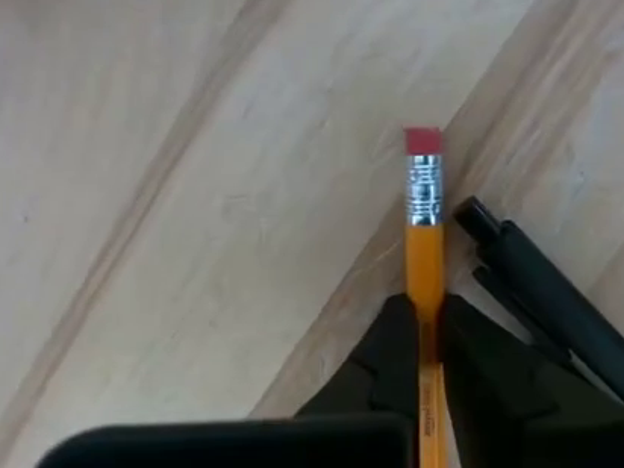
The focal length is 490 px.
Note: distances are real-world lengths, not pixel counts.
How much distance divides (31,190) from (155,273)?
0.025 meters

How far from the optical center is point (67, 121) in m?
0.084

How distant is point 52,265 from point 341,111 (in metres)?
0.058

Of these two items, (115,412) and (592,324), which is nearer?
(592,324)

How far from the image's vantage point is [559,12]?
0.065 meters

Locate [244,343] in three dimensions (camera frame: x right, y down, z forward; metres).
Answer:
(-0.012, 0.019, 0.089)

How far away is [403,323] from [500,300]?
0.060ft

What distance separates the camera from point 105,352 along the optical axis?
9.5cm

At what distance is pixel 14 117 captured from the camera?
8.6 cm

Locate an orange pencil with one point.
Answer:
[423,230]

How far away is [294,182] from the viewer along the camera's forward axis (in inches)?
3.13

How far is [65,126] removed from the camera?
3.33 inches

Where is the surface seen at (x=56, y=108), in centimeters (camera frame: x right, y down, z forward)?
(-4.0, -2.0, 8.4)

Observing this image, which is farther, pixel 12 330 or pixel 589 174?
pixel 12 330

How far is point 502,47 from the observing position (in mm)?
68

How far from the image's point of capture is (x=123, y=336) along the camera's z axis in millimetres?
94

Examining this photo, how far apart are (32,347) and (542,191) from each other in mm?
95
